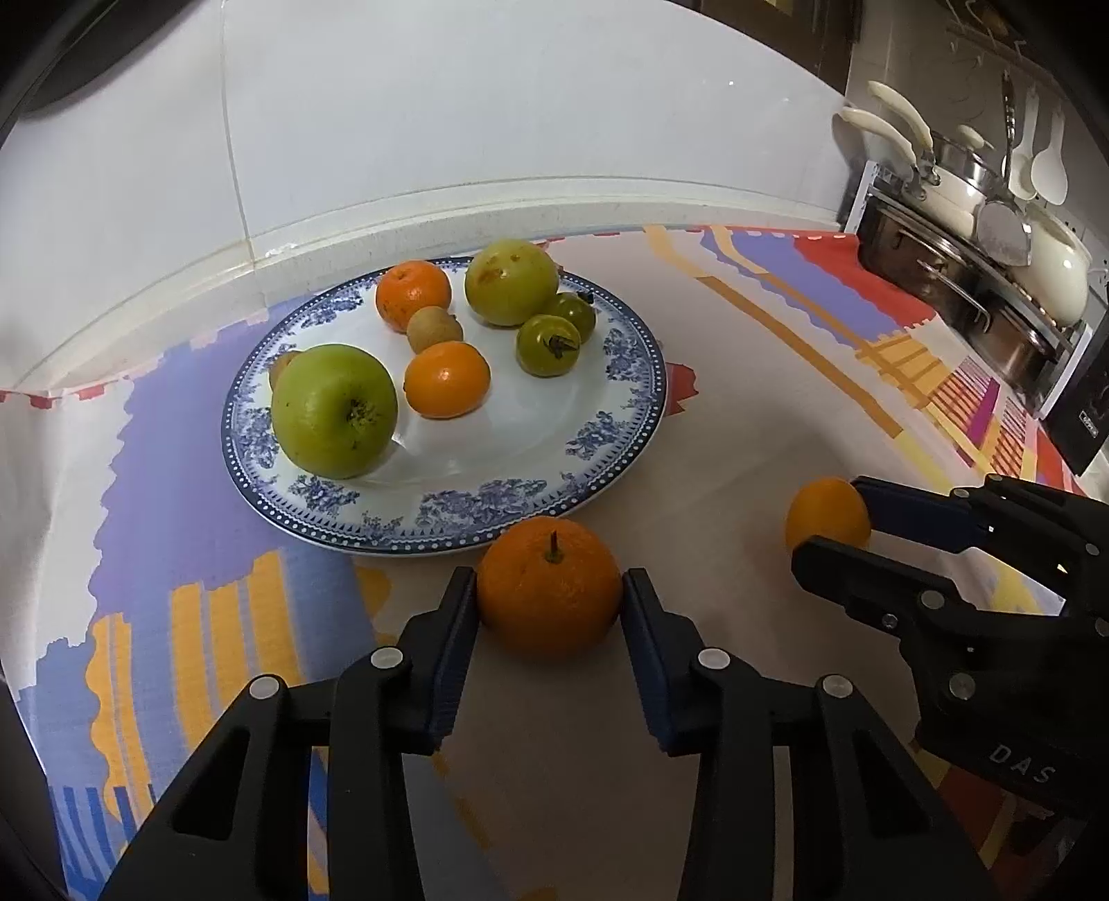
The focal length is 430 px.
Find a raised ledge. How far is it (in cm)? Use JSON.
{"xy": [416, 208], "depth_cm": 24.4}
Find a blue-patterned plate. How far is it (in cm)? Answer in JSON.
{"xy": [443, 522], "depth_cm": 13.4}
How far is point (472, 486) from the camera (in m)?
0.148
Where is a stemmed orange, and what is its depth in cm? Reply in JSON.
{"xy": [547, 589], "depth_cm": 9.6}
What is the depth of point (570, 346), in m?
0.184
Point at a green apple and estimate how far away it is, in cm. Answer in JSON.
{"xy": [333, 409], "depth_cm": 12.8}
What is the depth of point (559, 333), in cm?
18.2
